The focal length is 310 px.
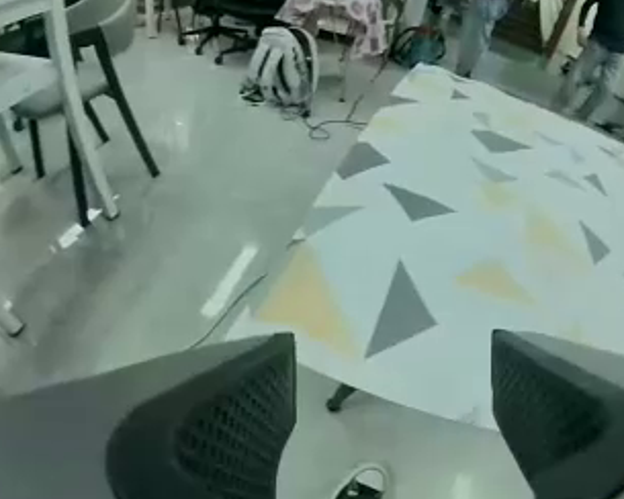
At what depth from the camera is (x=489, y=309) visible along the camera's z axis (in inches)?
9.43

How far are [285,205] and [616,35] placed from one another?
295.5cm

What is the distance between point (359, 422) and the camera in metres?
0.776

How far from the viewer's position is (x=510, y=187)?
0.342 meters

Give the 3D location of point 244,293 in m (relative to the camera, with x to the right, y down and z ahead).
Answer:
(-0.205, 0.134, 0.982)

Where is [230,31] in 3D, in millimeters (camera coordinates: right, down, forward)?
(-843, -1891, 2423)

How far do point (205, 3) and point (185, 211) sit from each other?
1975mm

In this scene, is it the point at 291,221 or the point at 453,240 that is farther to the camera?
the point at 291,221

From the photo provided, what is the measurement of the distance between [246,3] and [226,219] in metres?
1.943

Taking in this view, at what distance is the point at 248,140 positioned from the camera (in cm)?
153.4

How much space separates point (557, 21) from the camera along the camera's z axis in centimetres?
328.9

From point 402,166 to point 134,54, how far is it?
295.0 centimetres

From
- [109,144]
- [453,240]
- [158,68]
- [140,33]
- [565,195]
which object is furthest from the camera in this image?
[140,33]

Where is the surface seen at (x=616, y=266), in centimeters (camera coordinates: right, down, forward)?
(35.0, 4.0, 25.9)

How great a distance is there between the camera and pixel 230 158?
4.656 ft

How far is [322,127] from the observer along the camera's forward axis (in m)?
1.678

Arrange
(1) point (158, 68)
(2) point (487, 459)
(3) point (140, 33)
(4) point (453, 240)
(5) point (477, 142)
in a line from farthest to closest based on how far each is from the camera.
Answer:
1. (3) point (140, 33)
2. (1) point (158, 68)
3. (2) point (487, 459)
4. (5) point (477, 142)
5. (4) point (453, 240)

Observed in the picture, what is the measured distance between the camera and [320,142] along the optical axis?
1.580 meters

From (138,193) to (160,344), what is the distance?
2.153 feet

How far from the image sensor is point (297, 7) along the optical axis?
58.99 inches

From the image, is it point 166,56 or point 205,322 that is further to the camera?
point 166,56

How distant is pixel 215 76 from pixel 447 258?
2292 millimetres

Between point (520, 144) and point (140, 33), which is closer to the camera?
point (520, 144)
